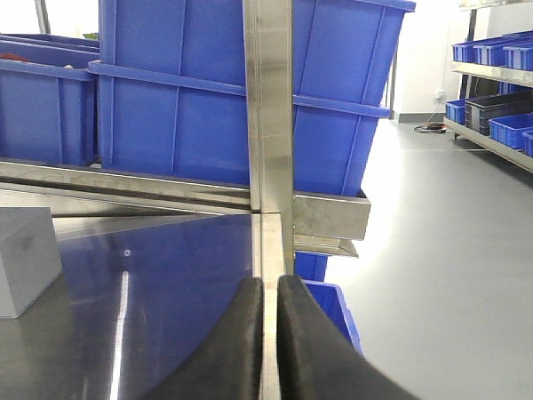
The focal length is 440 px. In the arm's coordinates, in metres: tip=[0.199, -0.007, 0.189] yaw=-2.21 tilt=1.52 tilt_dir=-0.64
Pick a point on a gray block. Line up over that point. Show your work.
Gray block: at (21, 257)
Where the gripper would land: below the picture
Offset right in the picture: about -0.239 m
Offset up in the picture: about 0.276 m
Picture right, in the arm's axes = (cos(yaw), sin(yaw)) = (cos(-2.21), sin(-2.21)) = (-0.597, -0.803)
Picture up, in the arm's axes = (-sin(yaw), cos(yaw)) = (0.803, -0.597)
Move = offset right * picture right + offset up * picture up = -0.239 * (-0.597, -0.803) + 0.276 * (0.803, -0.597) = (0.364, 0.027) m
New position = tip + move = (0.199, -0.007) + (0.364, 0.027) = (0.563, 0.020) m
Length of the move = sqrt(0.364^2 + 0.027^2) = 0.365 m
Lined up before moving (within 0.02 m)? 0.365 >= 0.02, so no
